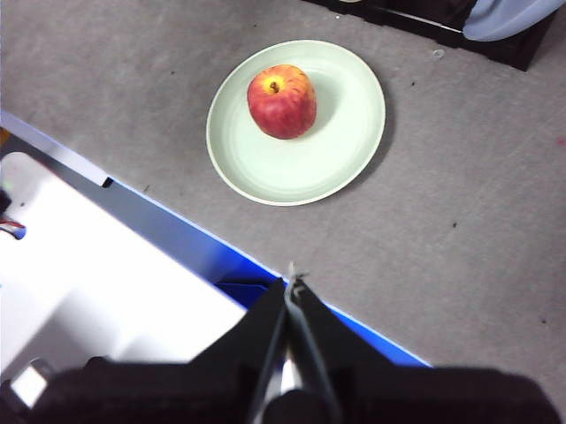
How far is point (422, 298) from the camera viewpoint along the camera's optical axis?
383 millimetres

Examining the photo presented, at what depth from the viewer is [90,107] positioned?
20.95 inches

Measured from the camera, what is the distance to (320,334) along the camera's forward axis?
91 mm

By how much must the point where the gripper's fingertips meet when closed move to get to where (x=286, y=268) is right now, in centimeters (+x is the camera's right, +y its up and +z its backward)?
(-0.4, -3.5, -28.5)

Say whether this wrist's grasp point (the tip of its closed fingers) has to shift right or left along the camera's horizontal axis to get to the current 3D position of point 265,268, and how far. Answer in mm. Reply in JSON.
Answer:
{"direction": "left", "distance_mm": 26}

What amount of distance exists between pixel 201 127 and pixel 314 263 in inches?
8.69

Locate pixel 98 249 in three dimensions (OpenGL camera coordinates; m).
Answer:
(-0.223, -0.045, -0.467)

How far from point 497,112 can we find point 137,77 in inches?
17.29

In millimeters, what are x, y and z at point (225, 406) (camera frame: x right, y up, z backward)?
(-8, -26, -53)

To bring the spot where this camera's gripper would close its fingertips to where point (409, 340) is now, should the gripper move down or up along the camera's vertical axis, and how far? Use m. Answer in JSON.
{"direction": "down", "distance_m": 0.096}

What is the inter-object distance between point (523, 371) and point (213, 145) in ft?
1.23

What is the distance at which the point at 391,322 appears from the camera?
1.255ft

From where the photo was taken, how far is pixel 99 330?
43.8cm

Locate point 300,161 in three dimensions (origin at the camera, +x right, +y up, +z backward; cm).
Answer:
(1.1, 5.5, -44.3)

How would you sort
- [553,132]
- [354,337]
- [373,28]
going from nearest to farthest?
[354,337] → [553,132] → [373,28]

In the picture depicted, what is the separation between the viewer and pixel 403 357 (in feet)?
1.23

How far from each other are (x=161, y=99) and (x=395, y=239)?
0.34m

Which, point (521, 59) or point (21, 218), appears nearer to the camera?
point (521, 59)

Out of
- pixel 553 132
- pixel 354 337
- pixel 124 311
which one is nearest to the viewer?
pixel 354 337

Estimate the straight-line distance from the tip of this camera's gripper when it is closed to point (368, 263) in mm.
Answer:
281

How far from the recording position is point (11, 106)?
56.3 cm

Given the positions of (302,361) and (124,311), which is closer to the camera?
(302,361)

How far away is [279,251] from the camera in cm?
42.5

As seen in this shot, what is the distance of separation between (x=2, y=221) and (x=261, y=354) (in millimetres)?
544

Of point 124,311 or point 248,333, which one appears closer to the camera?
point 248,333

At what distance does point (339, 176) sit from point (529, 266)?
0.20m

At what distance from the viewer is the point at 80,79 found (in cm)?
55.0
